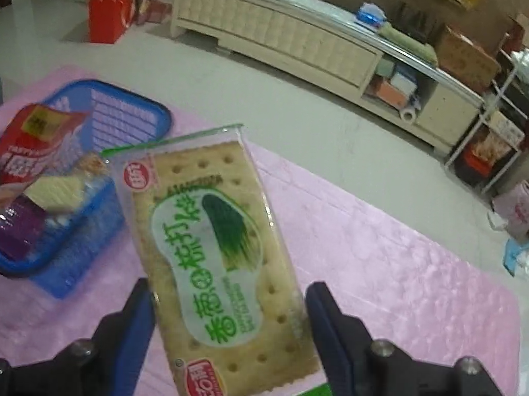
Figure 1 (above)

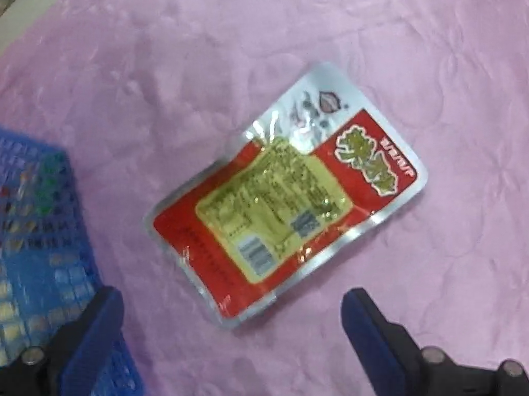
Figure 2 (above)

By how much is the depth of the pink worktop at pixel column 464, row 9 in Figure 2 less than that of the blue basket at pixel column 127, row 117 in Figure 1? 27.3 centimeters
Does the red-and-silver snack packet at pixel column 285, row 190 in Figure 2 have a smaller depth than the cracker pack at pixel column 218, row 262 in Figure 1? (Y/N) N
